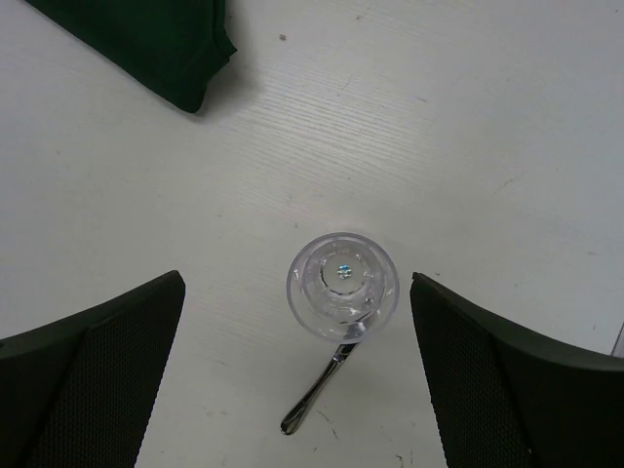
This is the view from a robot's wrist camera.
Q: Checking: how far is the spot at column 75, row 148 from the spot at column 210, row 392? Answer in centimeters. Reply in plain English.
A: The spot at column 75, row 148 and the spot at column 210, row 392 are 28.5 centimeters apart.
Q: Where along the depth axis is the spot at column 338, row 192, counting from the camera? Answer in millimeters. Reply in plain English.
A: The spot at column 338, row 192 appears at a camera distance of 365 millimeters.
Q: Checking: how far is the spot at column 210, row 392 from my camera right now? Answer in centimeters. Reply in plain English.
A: The spot at column 210, row 392 appears at a camera distance of 39.2 centimeters.
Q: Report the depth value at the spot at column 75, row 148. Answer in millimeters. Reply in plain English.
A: The spot at column 75, row 148 appears at a camera distance of 386 millimeters.
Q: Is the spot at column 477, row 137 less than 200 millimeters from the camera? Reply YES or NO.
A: NO
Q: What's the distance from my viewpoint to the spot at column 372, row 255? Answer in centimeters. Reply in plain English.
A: From the viewpoint of this photo, the spot at column 372, row 255 is 36.7 centimeters away.
